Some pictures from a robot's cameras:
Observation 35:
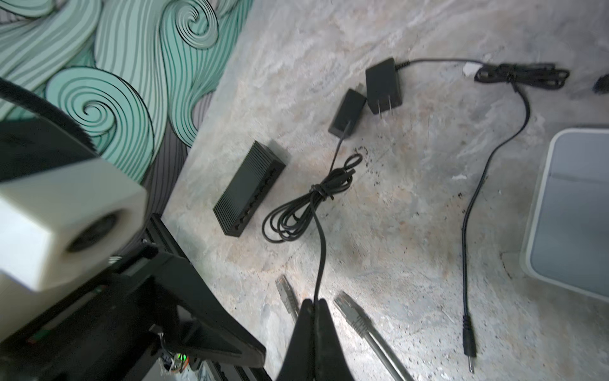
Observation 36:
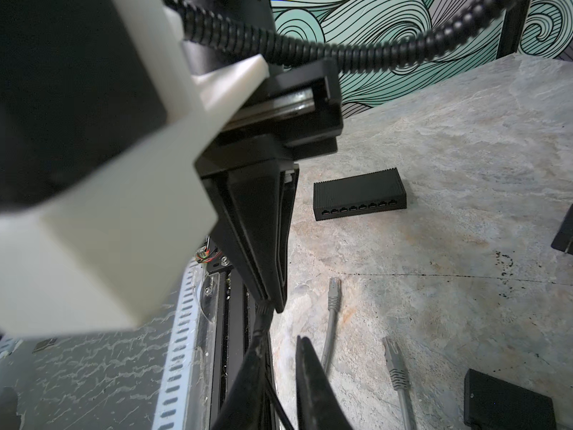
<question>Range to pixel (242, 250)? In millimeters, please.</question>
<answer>113</answer>
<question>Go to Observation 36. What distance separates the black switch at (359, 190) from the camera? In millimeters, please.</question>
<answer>397</answer>
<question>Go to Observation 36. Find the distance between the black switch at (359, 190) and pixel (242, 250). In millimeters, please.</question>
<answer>320</answer>
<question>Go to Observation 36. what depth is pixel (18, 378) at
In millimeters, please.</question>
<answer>363</answer>
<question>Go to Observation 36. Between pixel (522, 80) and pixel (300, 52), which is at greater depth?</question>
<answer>pixel (522, 80)</answer>
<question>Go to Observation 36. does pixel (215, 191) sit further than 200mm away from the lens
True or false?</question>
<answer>false</answer>
